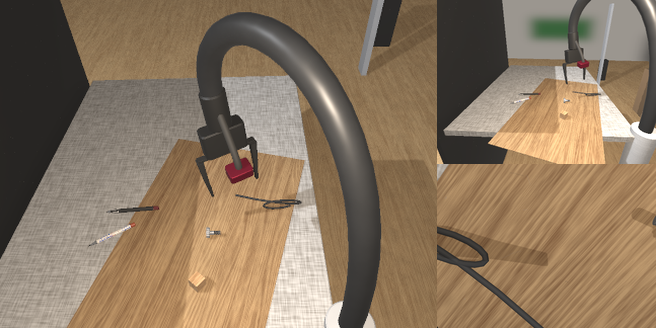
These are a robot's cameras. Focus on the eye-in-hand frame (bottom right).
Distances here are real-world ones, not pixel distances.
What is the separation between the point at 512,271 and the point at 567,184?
3.26 inches

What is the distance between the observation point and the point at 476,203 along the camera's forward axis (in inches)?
7.73

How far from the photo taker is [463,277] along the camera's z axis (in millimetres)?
209

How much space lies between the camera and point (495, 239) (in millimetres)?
199

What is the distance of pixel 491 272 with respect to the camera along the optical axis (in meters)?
0.204

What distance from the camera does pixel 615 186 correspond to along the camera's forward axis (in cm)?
17.8

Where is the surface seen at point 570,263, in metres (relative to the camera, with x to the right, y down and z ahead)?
(0.019, 0.014, 0.192)

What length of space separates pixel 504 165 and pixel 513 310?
118 millimetres

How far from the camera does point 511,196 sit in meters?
0.191

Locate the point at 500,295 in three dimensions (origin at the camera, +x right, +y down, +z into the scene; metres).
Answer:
(-0.037, 0.041, 0.200)

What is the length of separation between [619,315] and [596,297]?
24 millimetres

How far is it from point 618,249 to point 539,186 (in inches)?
3.07

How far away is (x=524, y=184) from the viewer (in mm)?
188

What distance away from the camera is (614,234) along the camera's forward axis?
183 mm

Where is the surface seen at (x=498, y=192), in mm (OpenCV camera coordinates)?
(-38, -42, 192)

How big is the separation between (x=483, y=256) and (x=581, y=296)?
85 mm

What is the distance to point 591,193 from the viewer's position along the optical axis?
181mm
